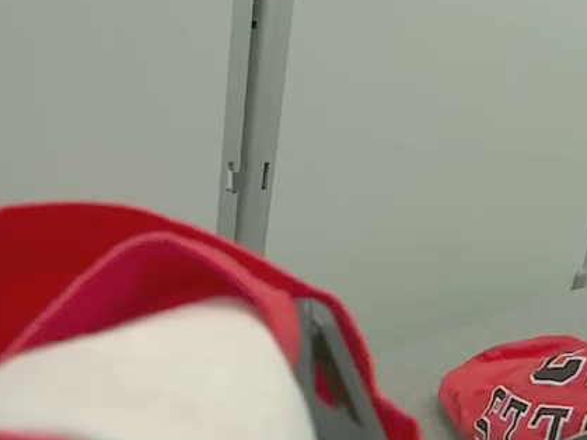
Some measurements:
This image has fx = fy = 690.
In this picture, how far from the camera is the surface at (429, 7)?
~99.9 centimeters
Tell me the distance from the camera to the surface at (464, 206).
~119.7 centimeters
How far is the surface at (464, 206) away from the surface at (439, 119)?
~18.4 centimeters
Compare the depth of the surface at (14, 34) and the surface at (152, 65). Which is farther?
the surface at (152, 65)
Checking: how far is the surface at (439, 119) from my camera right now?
~108.9 centimeters
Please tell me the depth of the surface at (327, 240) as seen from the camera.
~98.6 centimeters
